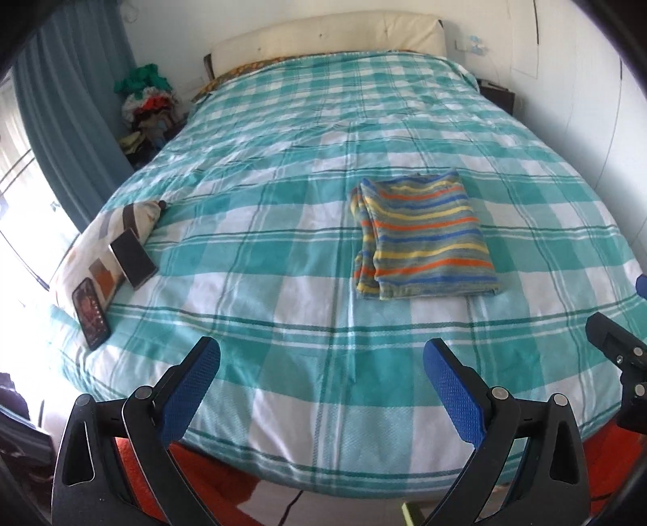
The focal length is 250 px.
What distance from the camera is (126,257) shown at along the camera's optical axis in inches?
17.31

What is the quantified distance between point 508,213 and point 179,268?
2.038 feet

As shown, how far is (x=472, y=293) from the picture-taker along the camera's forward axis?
0.276 meters

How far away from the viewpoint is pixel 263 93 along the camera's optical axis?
1.154 m

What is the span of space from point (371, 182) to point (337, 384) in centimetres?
33.2

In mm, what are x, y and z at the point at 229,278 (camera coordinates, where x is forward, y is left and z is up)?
(373, 143, -16)

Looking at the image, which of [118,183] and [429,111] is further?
[118,183]

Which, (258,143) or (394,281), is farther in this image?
(258,143)

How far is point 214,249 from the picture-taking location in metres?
0.422

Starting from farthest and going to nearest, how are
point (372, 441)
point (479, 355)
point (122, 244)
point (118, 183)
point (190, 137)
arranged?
point (118, 183) → point (190, 137) → point (122, 244) → point (479, 355) → point (372, 441)

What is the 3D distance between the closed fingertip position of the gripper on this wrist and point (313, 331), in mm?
174

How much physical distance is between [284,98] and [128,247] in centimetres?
109.6

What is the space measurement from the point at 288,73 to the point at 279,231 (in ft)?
4.367

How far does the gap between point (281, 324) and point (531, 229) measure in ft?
1.463

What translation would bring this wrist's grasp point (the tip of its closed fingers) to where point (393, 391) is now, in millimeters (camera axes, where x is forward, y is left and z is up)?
(102, -77, -95)

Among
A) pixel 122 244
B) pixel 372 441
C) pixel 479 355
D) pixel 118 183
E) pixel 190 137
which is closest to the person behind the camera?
pixel 372 441

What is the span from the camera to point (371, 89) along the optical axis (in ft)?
3.180

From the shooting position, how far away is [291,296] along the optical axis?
0.336 m

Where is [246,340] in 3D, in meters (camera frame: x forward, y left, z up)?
(0.305, 0.096, -0.093)

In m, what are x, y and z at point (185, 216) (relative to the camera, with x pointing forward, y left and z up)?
(0.528, 0.325, 0.126)

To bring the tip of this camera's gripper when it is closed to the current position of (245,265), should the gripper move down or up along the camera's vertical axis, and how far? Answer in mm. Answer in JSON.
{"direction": "up", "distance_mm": 40}

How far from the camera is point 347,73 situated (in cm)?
107.3

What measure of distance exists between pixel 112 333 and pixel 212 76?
76.69 inches

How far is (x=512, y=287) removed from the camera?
26.8cm

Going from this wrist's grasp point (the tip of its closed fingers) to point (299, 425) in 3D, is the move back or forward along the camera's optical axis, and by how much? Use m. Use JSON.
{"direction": "forward", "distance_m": 0.093}

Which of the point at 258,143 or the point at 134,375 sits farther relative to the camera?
the point at 258,143

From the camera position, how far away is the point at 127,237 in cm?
45.8
